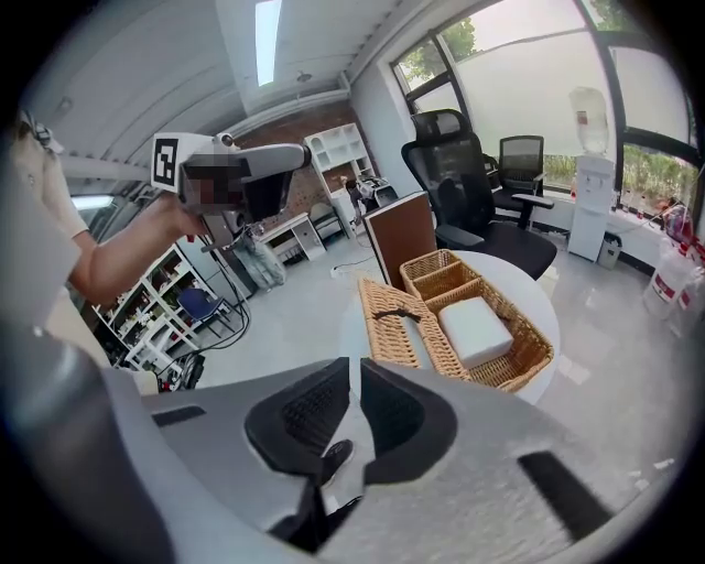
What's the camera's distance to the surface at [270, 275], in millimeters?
2511 mm.
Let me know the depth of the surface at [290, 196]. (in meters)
2.829 m.
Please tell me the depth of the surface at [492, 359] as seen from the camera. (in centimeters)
20.2 cm.
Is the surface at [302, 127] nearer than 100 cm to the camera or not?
No.
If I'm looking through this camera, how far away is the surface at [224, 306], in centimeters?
239.0 cm.
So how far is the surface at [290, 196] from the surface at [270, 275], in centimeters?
153.4 cm.
